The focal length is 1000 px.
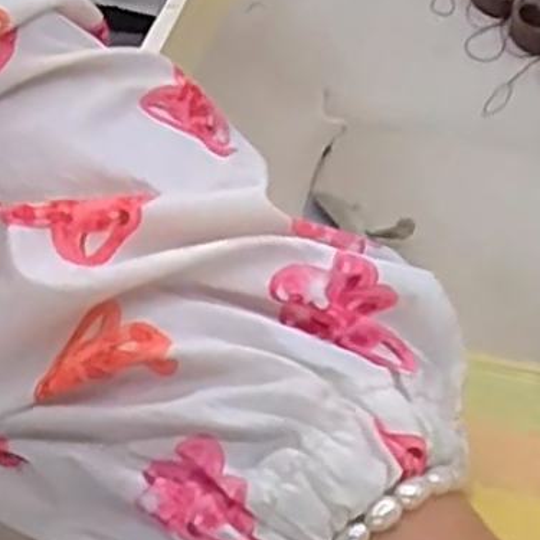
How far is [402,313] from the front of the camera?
209 mm

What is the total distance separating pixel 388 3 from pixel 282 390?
0.225 meters

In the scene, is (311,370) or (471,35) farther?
(471,35)

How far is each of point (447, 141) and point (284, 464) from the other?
166 millimetres

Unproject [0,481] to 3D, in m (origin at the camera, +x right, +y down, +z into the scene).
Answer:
(-0.059, 0.046, 0.223)

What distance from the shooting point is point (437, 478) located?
0.188 meters

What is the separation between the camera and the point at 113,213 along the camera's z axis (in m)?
0.196

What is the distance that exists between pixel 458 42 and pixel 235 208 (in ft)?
0.618

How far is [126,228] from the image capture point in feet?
0.648

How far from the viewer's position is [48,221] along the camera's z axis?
0.196m

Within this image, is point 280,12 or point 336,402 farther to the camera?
point 280,12

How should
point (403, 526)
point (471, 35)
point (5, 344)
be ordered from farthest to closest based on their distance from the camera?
point (471, 35) → point (5, 344) → point (403, 526)

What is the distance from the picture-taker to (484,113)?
328 mm

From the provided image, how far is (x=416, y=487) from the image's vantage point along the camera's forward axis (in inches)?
7.18

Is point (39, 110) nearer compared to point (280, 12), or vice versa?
point (39, 110)

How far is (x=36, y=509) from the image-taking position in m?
0.218

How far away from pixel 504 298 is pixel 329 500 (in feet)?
0.382

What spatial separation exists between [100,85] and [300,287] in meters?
0.070

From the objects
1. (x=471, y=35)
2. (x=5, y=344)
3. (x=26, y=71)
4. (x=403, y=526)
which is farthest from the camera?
(x=471, y=35)

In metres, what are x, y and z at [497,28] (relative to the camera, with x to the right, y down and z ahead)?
(0.083, -0.088, 0.362)

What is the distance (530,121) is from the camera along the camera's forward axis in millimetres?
326

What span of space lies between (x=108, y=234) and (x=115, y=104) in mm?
40

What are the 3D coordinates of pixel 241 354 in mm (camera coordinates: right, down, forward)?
(-5, 16, 192)
